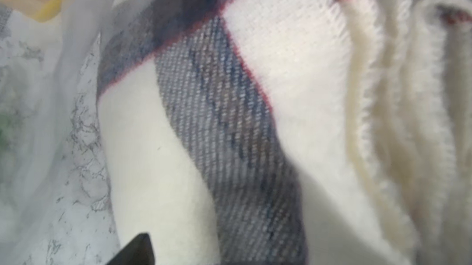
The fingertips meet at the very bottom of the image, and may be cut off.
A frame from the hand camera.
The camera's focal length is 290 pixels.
[request] Which ways, and how much each, should the gripper shift so its fingertips land on the plaid scarf located at (276, 51)? Answer in a sentence.
[reply] The hand-frame displacement from the fingertips to the plaid scarf located at (276, 51) is 0.1 in to the left, 2.2 in up and 1.1 in forward.
